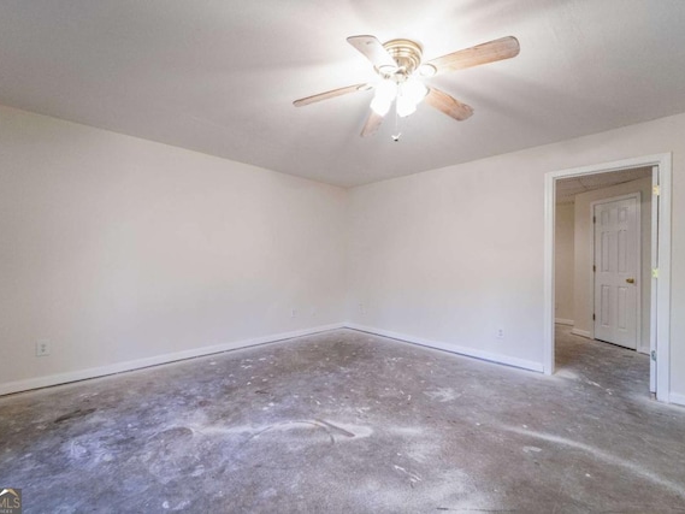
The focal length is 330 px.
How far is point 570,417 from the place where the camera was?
2.49 metres

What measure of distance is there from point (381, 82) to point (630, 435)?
9.17 ft

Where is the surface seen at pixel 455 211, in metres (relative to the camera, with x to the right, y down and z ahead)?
(1.44, -0.59, 4.24)

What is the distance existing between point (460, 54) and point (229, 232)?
3.25m

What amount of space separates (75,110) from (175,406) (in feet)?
8.53

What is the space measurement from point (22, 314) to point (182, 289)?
1341mm

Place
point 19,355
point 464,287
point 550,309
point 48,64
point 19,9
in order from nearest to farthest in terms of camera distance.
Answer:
point 19,9 < point 48,64 < point 19,355 < point 550,309 < point 464,287

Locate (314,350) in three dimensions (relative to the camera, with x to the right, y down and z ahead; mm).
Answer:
(-358, 1187, 4114)

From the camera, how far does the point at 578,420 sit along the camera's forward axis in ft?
8.00

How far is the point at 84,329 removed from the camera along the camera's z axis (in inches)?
118

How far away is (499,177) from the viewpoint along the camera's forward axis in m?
3.84

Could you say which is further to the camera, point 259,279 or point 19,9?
point 259,279

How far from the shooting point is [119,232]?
10.6 feet

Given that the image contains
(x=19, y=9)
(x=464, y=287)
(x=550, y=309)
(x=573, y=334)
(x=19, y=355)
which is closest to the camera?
(x=19, y=9)

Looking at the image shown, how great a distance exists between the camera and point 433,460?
1916 millimetres

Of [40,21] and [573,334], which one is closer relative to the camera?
[40,21]

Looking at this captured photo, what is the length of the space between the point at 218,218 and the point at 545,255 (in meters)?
3.71

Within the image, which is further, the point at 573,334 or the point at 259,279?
the point at 573,334

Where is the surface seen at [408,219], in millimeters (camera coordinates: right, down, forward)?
(944, -539, 4742)

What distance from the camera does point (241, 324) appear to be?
420cm

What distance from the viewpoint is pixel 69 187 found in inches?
115

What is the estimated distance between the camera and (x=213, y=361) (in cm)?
360

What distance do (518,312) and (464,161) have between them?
1.88 metres
